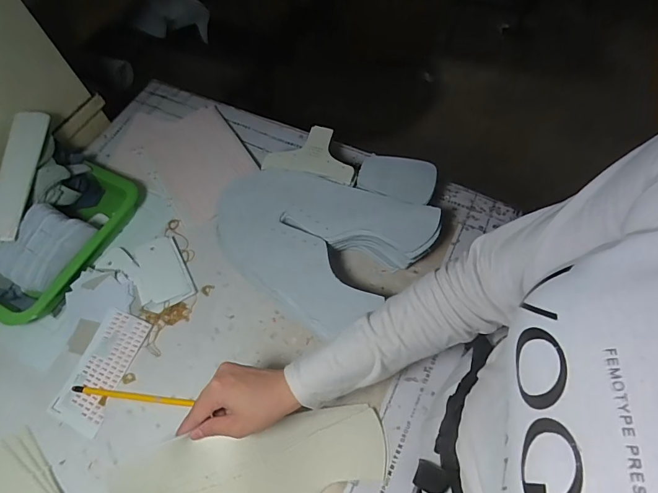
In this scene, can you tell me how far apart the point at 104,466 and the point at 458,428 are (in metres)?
0.414

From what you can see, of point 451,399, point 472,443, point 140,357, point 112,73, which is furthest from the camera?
point 112,73

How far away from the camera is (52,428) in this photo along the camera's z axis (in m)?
0.490

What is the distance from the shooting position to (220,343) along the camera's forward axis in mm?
534

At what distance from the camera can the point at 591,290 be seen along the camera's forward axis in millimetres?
212

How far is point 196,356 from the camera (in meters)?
0.525

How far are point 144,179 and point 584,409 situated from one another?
0.686 m

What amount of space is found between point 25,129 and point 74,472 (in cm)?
46.6

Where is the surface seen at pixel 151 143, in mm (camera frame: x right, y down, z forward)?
(-317, -183, 704)

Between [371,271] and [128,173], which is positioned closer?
[371,271]

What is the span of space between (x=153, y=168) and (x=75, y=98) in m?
0.179

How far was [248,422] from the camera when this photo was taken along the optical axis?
0.375 metres

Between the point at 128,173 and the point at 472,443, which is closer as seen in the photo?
the point at 472,443

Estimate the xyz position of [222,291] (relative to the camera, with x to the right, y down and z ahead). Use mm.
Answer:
(-154, 65, 571)

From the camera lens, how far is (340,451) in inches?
17.74

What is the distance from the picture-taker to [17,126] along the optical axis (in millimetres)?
566

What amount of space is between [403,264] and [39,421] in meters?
0.506

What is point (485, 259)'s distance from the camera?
1.188 ft

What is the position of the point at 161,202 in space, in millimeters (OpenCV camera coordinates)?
(-276, -72, 651)

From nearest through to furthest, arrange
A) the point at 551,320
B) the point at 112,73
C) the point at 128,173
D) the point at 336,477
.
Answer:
the point at 551,320
the point at 336,477
the point at 128,173
the point at 112,73

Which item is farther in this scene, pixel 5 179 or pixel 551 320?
pixel 5 179

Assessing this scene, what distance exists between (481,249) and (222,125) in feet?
1.723

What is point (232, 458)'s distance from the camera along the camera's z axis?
0.422m
